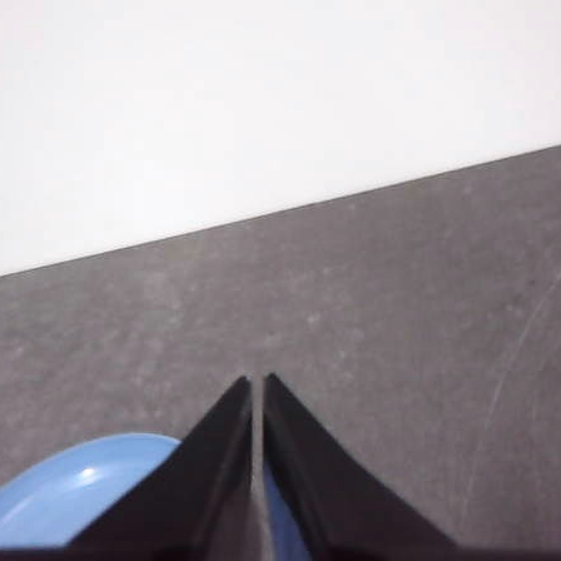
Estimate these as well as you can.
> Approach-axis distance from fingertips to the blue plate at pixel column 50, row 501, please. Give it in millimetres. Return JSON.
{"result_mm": 202}
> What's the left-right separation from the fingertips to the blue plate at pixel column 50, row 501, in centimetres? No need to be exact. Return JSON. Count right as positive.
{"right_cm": -14}
